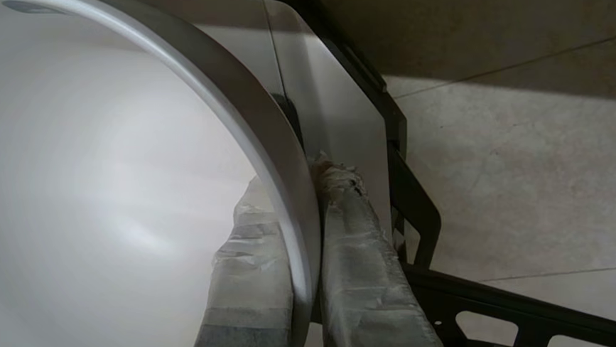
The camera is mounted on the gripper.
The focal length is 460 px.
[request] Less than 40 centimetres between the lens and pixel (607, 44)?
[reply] no
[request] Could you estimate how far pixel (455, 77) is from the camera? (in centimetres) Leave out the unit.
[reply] 64.7
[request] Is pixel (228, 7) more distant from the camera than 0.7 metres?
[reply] no
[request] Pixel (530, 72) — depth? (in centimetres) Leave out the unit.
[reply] 62.1
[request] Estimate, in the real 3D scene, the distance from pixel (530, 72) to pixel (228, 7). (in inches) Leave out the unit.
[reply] 15.8
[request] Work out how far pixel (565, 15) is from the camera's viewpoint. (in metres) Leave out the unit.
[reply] 0.587
